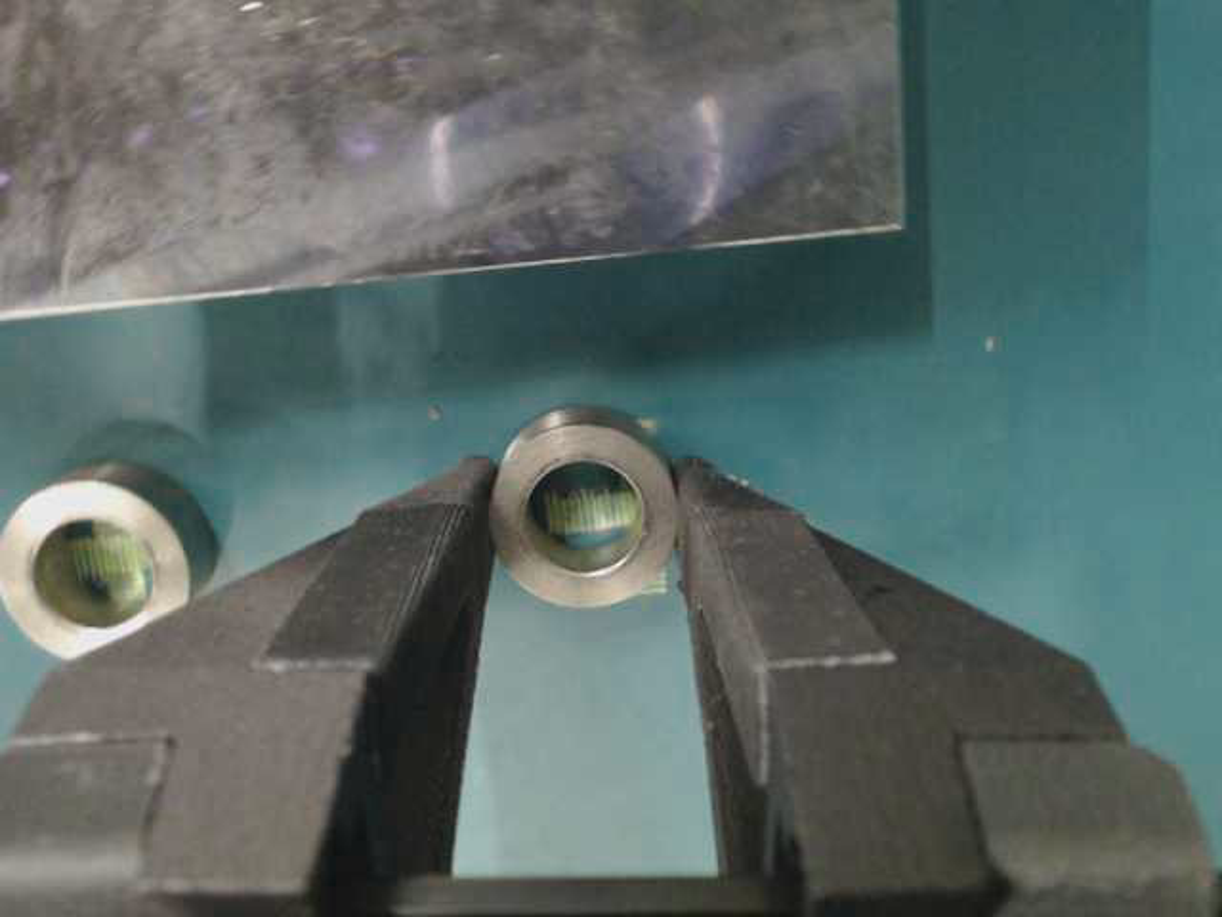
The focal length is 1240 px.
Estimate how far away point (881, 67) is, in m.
0.131
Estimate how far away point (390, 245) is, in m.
0.134
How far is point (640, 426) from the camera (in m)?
0.162
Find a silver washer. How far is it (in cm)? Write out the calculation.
Location: (604, 438)
Edge pixels: (584, 407), (584, 606)
Size in pixels = 606 − 407 = 199 px
Physical size ≈ 2.6 cm
Distance = focal length × physical size ÷ size in pixels = 1240 × 2.6 ÷ 199 = 16.2 cm
